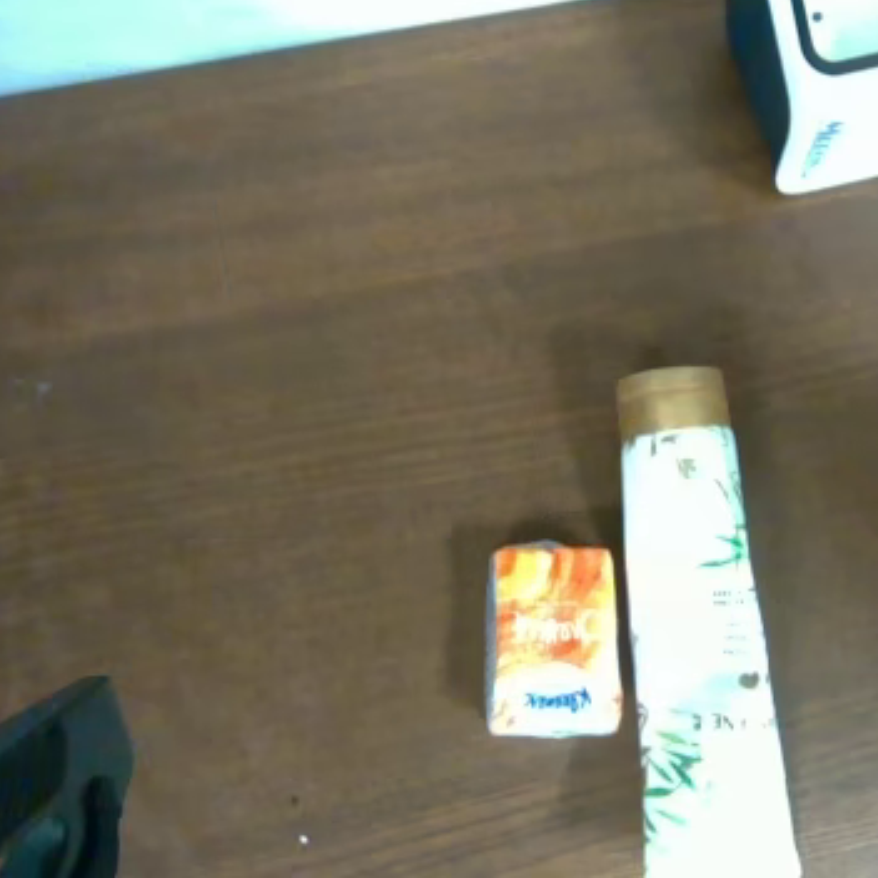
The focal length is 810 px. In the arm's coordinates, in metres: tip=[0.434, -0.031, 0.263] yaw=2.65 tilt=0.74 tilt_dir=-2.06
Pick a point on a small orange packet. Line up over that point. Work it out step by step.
Small orange packet: at (557, 694)
Where the gripper would land: (531, 685)
Gap right in the image ~ 0.011 m
Gap up in the image ~ -0.003 m
Image right, in the arm's axes = (cos(yaw), sin(yaw)) = (cos(2.65), sin(2.65)) = (-0.882, 0.472)
Image up, in the arm's axes = (-sin(yaw), cos(yaw)) = (-0.472, -0.882)
Move = gap right * image right + gap up * image up = 0.011 * (-0.882, 0.472) + (-0.003) * (-0.472, -0.882) = (-0.008, 0.008) m
Goal = tip + move = (0.434, -0.031) + (-0.008, 0.008) = (0.426, -0.023) m
Length of the move = sqrt((-0.008)**2 + 0.008**2) = 0.011 m
Lined up before moving (within 0.02 m)? 0.011 < 0.02, so yes
